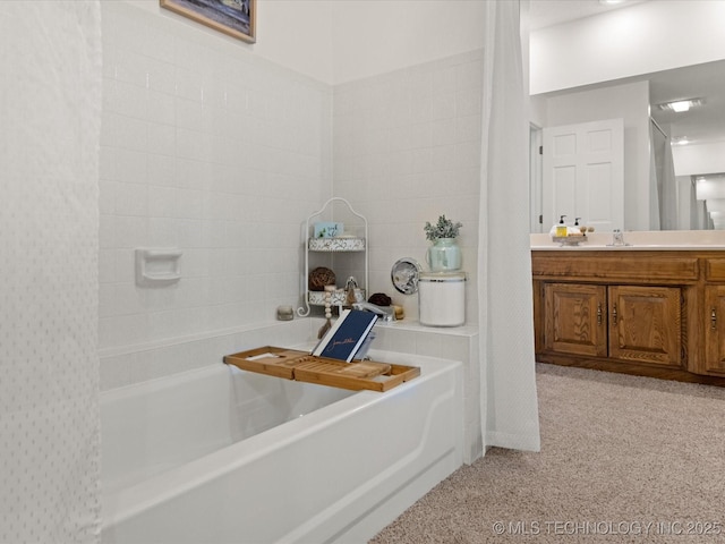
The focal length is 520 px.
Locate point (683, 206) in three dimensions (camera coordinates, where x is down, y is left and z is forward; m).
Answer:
(-0.47, -2.31, 3.74)

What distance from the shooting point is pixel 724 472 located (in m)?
2.00

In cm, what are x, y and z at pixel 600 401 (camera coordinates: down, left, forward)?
(72, -133, 291)

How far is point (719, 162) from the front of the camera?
3674mm

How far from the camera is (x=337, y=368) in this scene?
1963mm

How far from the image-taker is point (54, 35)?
0.83 metres

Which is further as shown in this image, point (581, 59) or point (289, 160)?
point (581, 59)

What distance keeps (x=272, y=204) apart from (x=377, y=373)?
1.02m

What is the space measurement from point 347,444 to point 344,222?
60.0 inches

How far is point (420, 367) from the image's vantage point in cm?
203

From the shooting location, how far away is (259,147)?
2404mm

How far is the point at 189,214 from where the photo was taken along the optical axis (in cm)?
210

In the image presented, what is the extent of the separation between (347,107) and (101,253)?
59.2 inches

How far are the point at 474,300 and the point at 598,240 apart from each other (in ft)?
7.22

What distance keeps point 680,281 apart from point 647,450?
4.74 ft

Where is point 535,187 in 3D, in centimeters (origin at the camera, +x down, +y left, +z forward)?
(-71, -145, 436)

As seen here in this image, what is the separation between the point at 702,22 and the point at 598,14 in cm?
72

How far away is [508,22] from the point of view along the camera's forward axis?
214cm

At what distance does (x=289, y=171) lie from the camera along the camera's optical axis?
2.56m

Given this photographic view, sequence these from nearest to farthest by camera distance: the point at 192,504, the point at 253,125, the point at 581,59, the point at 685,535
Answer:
the point at 192,504 < the point at 685,535 < the point at 253,125 < the point at 581,59

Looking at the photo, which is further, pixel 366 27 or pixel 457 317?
pixel 366 27

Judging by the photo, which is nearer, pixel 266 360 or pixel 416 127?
pixel 266 360

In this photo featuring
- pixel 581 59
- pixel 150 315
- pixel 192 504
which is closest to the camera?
pixel 192 504
